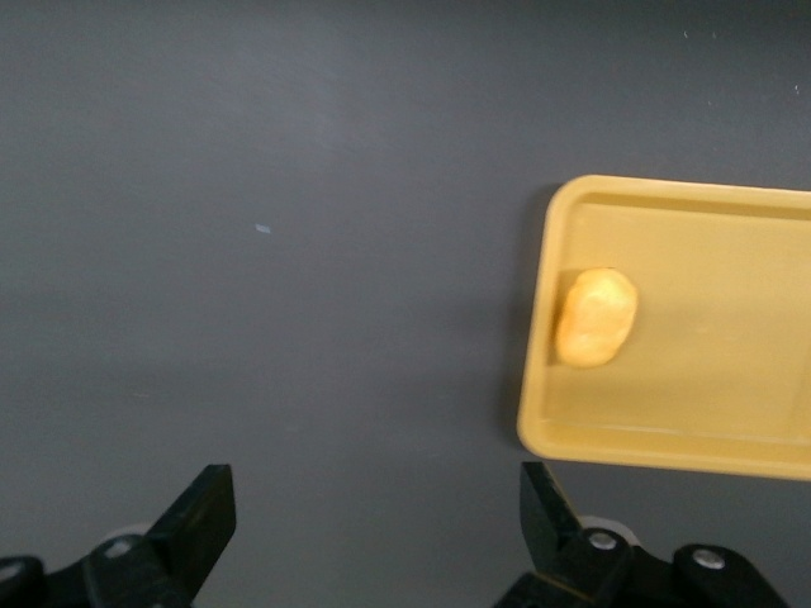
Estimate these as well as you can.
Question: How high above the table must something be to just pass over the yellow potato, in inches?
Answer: 2.1 in.

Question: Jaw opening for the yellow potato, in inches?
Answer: 2.3 in.

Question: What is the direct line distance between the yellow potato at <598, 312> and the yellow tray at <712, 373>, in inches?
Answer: 6.1 in.

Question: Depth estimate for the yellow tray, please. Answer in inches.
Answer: 18.4 in.

